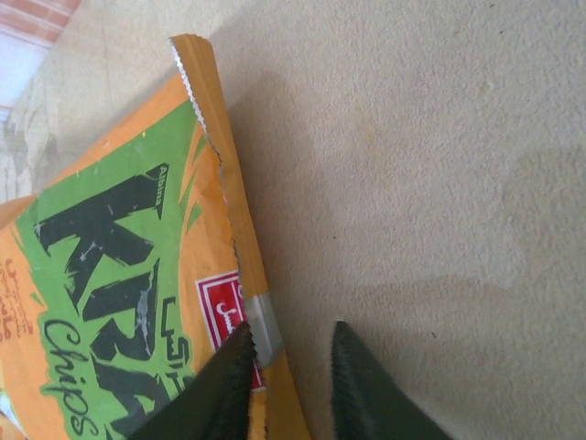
Is the spot at pixel (328, 235) out past 200mm from the camera? Format: JSON
Answer: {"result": false}
Could you estimate how far the spot at pixel (66, 365) is from the camera in millimetres? Format: JSON
Answer: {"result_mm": 115}
Taking the spot at pixel (508, 148) as the reference, how far behind it is the spot at pixel (50, 375) in depth in millimetres? Format: JSON
Answer: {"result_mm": 44}
Range to the spot at pixel (76, 401) in millimetres? Format: JSON
Answer: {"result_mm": 114}
Depth to the spot at pixel (30, 84), please. Report lengths in millimetres. Format: JSON
Answer: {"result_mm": 214}
Is the spot at pixel (88, 27) less than 100mm from the camera? Format: JSON
Answer: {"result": false}
